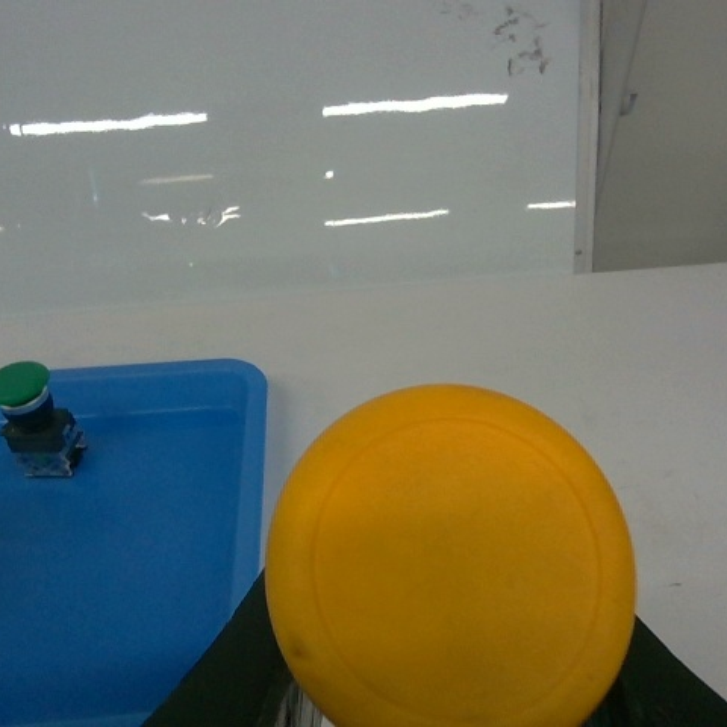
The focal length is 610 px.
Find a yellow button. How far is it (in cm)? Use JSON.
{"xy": [452, 576], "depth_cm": 6.4}
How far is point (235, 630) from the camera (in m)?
0.07
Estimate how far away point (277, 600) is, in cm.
6.5
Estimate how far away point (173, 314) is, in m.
0.57
